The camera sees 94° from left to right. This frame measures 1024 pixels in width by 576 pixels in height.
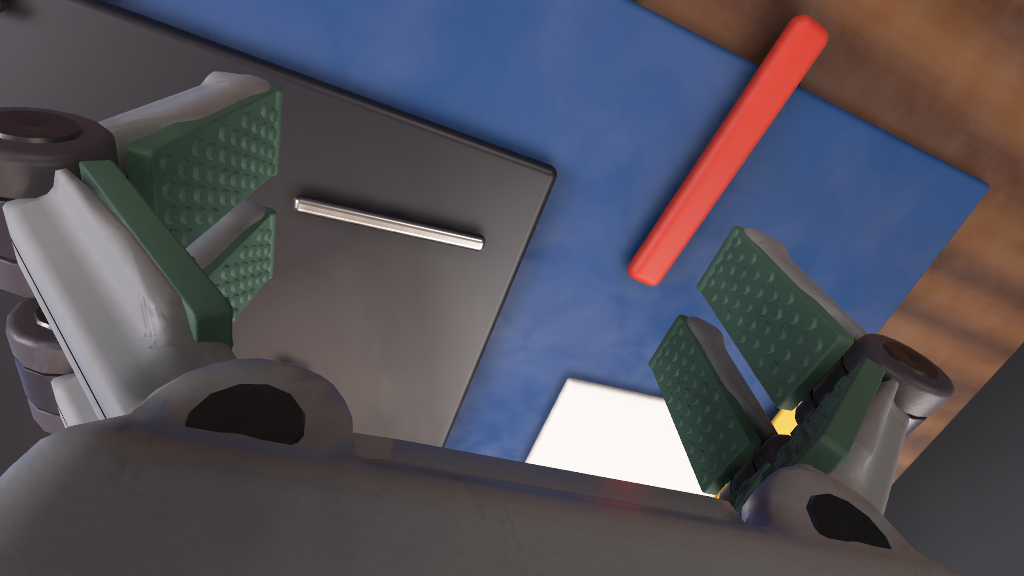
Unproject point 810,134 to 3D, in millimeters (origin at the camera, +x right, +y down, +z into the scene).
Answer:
(162, -83, 263)

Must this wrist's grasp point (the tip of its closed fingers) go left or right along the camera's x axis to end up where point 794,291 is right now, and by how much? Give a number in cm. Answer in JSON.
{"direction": "right", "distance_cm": 6.3}

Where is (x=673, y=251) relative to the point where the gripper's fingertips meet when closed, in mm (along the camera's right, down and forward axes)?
(93, -10, 139)

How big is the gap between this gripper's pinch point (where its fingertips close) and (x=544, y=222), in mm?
135

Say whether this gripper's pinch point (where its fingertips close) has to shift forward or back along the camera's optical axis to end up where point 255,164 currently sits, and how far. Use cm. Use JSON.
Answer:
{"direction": "back", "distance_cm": 2.9}

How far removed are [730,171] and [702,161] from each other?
0.052 feet

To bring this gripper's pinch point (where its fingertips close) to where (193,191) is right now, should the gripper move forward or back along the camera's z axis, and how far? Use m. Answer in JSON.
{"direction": "back", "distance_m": 0.048}

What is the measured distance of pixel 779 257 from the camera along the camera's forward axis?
113mm

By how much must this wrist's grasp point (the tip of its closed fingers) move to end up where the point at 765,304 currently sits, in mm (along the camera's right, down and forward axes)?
(60, 14, -20)

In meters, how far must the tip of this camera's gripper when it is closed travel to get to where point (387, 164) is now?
0.118

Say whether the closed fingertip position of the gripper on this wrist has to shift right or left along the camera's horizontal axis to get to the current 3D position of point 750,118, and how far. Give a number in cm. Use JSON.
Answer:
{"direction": "right", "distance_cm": 12.2}

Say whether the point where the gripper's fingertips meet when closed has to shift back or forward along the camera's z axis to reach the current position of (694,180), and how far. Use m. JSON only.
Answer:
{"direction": "forward", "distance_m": 0.124}

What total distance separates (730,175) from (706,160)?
1.6 centimetres

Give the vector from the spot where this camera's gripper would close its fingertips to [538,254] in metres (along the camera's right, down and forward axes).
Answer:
(0.018, -0.008, 0.139)

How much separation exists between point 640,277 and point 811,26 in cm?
14.2

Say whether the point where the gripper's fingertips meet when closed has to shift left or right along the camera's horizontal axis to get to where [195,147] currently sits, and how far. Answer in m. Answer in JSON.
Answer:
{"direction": "left", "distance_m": 0.047}

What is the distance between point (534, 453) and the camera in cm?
32.9

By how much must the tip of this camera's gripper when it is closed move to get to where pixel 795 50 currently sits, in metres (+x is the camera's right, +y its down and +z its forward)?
(0.137, -0.102, 0.100)

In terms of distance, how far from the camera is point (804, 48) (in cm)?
22.9

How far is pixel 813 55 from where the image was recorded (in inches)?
9.10
